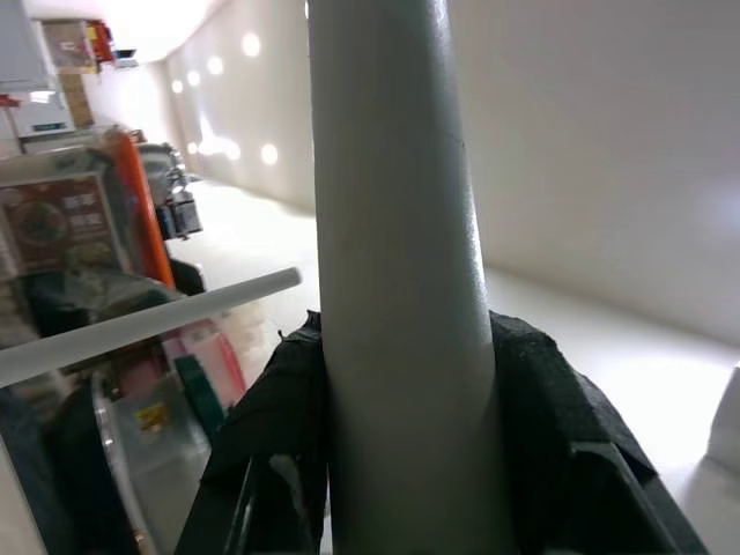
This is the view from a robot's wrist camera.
When you look at this photo, can you tell me which of the two, the point at [326, 79] or the point at [66, 158], is positioned farther away from the camera that took it?
the point at [66, 158]

How far back from the lens is the point at [465, 363]? (in cm)
about 7.2 cm

Give the depth of the point at [437, 352] relative to the camera. (in cm)
about 7.1 cm

Can you tell if the point at [350, 116] is more than 5 cm away from the camera?
yes

How far apart are the point at [437, 352] and the point at [326, 79] in real space, point to point? (in cm)
about 5.0 cm

In this photo, does the point at [439, 405] lie less than 17 cm from the point the shot was taken from?
yes

